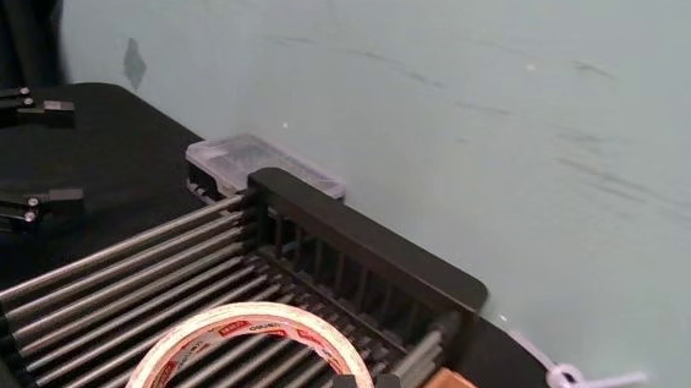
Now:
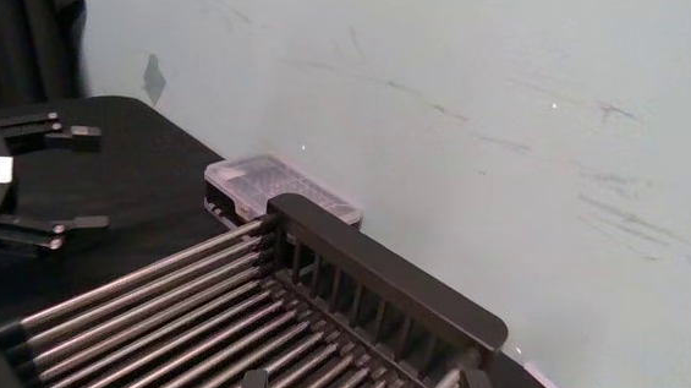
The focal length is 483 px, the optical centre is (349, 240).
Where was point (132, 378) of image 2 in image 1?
[115, 353]
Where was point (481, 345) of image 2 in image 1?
[462, 307]
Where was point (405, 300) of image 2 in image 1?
[386, 267]
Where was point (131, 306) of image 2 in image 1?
[112, 281]
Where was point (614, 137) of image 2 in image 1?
[589, 96]
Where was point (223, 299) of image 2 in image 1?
[206, 275]
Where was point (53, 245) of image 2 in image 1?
[27, 217]
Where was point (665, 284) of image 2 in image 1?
[643, 242]
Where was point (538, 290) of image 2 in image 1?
[520, 256]
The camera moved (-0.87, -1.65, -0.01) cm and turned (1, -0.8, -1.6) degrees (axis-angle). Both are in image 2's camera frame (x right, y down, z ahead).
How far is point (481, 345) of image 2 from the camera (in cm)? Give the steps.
Same point in image 1: (462, 307)
Lens distortion: small
Without the rotation = (462, 307) rotated by (-1, 0.8, 1.6) degrees = (467, 319)
Shift in y = 319 − 345 = -26 px
Pixels from centre = 319 − 240 = 79 px
Depth = (focal length × move down − pixels from centre × move ahead) / shift = (483 × (-1.65) − 79 × (-0.01)) / (-26) = (-796.95 − (-0.79)) / (-26) = -796.16 / (-26) = 30.6 cm
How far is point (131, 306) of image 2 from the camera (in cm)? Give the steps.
Same point in image 1: (112, 281)
Lens distortion: small
Without the rotation = (112, 281) rotated by (-1, 0.8, 1.6) degrees = (119, 283)
Shift in y = 283 − 306 = -23 px
Pixels from centre = 283 − 240 = 43 px
Depth = (focal length × move down − pixels from centre × move ahead) / shift = (483 × (-1.65) − 43 × (-0.01)) / (-23) = (-796.95 − (-0.43)) / (-23) = -796.52 / (-23) = 34.6 cm
